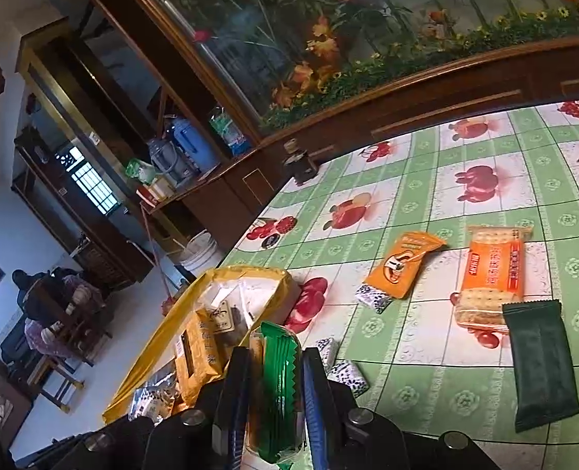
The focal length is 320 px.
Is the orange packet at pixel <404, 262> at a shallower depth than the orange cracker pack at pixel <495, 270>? nope
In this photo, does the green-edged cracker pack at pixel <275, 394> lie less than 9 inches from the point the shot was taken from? yep
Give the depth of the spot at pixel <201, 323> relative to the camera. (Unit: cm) approximately 33.1 centimetres
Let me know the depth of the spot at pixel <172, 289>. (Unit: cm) approximately 267.9 centimetres
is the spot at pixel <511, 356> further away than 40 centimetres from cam nope
